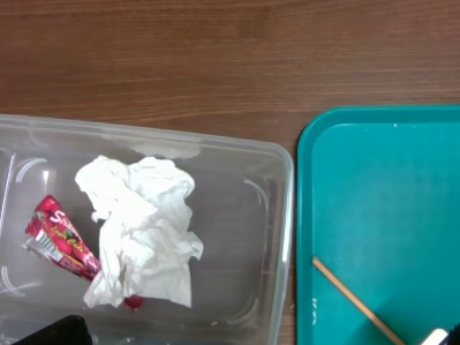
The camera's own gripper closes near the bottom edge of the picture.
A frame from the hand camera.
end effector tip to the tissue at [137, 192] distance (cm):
28.8
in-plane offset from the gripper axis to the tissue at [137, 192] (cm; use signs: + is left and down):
(12.5, 7.2)
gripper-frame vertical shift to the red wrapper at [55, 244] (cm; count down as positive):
11.7
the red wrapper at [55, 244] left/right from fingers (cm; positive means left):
20.4
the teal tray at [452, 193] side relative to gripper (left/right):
right
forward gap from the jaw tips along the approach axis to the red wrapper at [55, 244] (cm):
22.9
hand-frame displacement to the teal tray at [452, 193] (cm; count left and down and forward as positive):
(-18.7, 8.7, 27.9)
